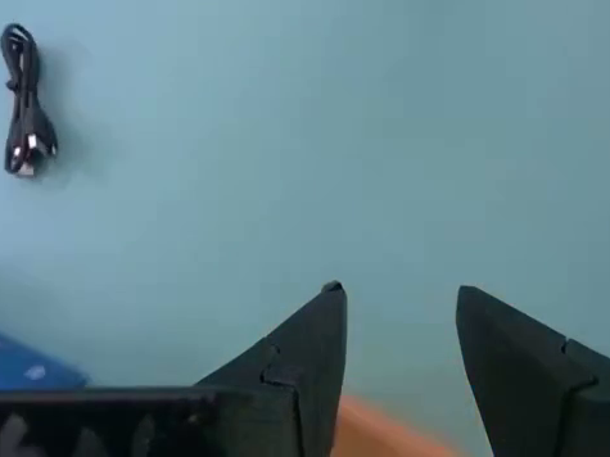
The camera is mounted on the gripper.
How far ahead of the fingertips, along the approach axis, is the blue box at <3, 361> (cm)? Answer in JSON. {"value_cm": 12.1}
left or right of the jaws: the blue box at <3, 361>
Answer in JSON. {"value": "left"}
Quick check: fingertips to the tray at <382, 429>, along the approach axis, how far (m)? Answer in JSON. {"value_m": 0.120}
